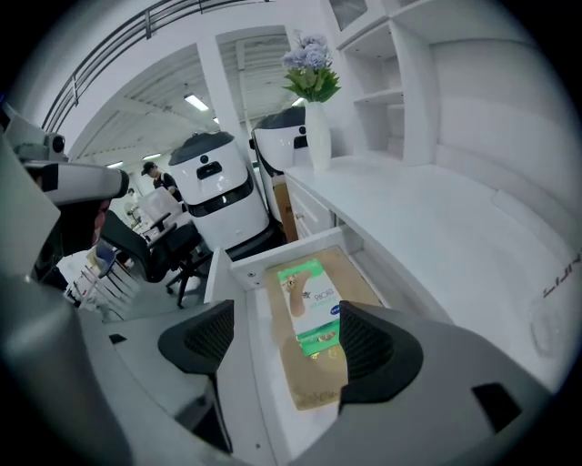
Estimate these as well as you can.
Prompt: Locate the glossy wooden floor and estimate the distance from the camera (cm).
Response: no glossy wooden floor in this image

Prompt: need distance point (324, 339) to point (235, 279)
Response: 18.3 cm

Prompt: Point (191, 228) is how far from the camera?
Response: 103.4 cm

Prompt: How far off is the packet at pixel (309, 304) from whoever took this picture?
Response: 16.8 cm

